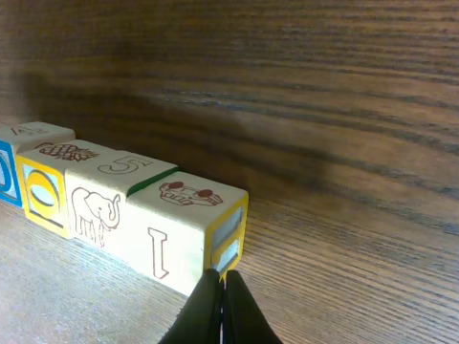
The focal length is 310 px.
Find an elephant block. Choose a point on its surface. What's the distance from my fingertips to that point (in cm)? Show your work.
Where the fingertips would meet: at (219, 284), depth ≈ 9.5 cm
Elephant block: at (100, 182), depth ≈ 10.7 cm
Ahead = object depth − fingertip depth = 10.7 − 9.5 = 1.2 cm
Right of the fingertips ≈ -4.1 cm
Down from the fingertips ≈ -3.1 cm
Distance = √(ahead² + right² + down²) = √(1.2² + (-4.1)² + (-3.1)²) = 5.3 cm
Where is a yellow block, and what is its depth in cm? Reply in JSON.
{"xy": [41, 178], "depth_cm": 12.1}
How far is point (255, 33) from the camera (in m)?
0.10
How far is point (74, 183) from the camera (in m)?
0.11
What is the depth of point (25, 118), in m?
0.17
